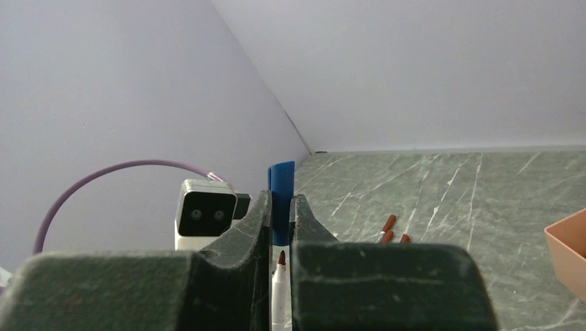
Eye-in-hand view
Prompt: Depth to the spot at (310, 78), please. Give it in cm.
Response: 80.3 cm

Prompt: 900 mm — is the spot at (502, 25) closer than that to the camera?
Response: yes

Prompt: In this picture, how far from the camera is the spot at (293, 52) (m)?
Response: 0.773 m

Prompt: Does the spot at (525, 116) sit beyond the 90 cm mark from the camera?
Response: no

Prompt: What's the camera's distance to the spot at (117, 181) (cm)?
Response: 68.4 cm

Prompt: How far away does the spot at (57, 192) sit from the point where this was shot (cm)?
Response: 61.5 cm

